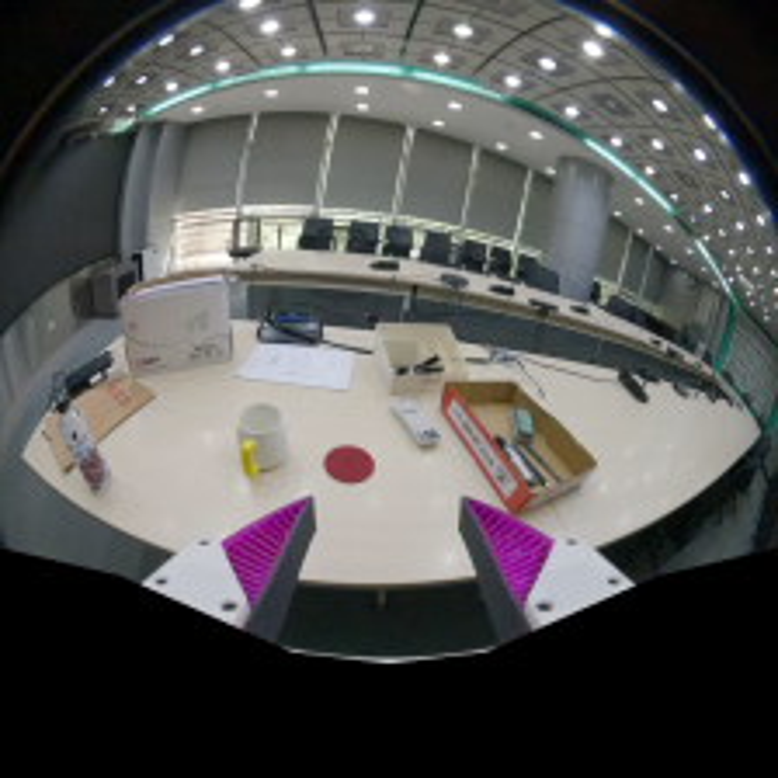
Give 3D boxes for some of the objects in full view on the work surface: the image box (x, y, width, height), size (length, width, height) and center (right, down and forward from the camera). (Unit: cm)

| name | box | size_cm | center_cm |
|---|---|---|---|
| white mug | [236, 403, 52, 73] | [10.8, 8.2, 8.7] | [-21.3, 9.1, 48.3] |

